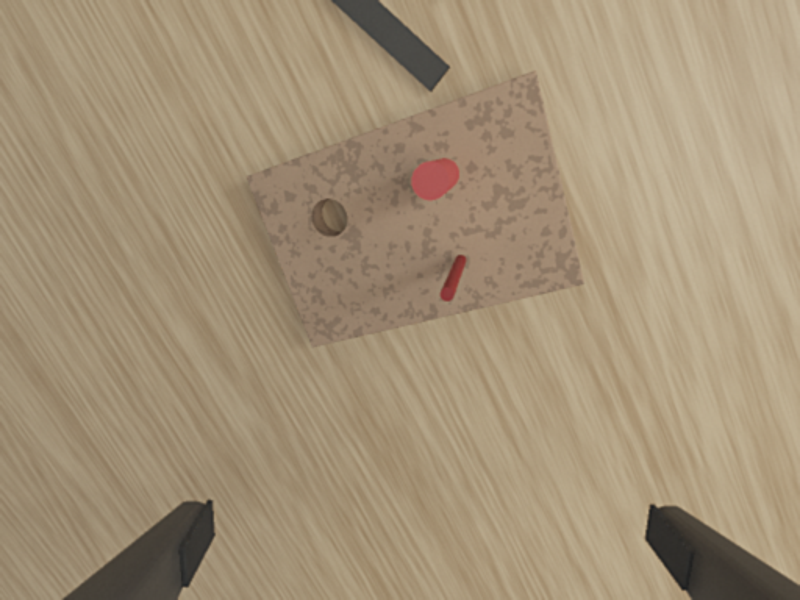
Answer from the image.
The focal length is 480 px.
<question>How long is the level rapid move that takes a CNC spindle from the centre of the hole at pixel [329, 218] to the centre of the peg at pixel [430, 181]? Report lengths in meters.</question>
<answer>Approx. 0.05 m</answer>
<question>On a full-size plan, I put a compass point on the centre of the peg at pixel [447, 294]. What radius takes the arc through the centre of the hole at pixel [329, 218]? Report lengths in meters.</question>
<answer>Approx. 0.05 m</answer>
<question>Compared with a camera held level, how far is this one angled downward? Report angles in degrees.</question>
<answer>Approx. 68 degrees</answer>
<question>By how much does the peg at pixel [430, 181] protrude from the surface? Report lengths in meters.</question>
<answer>Approx. 0.03 m</answer>
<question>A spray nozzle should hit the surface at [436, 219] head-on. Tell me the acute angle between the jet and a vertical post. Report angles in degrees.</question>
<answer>Approx. 0 degrees</answer>
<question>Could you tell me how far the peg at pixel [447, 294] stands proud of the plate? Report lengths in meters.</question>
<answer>Approx. 0.04 m</answer>
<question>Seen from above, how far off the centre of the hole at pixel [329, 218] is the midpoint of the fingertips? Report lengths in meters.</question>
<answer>Approx. 0.07 m</answer>
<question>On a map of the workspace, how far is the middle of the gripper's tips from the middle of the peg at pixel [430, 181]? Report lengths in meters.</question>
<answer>Approx. 0.07 m</answer>
